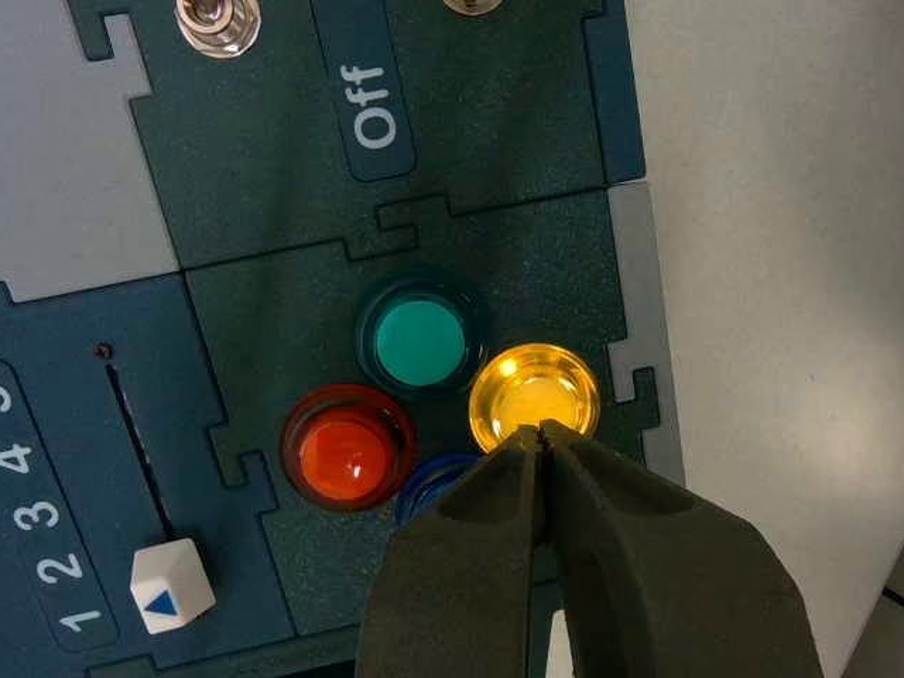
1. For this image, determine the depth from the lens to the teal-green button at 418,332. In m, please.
Approx. 0.139 meters
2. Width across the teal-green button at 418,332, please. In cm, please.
Approx. 2.0 centimeters
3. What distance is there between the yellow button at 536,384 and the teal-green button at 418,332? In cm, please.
Approx. 3.0 centimeters
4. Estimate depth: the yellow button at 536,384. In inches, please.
Approx. 5.7 inches
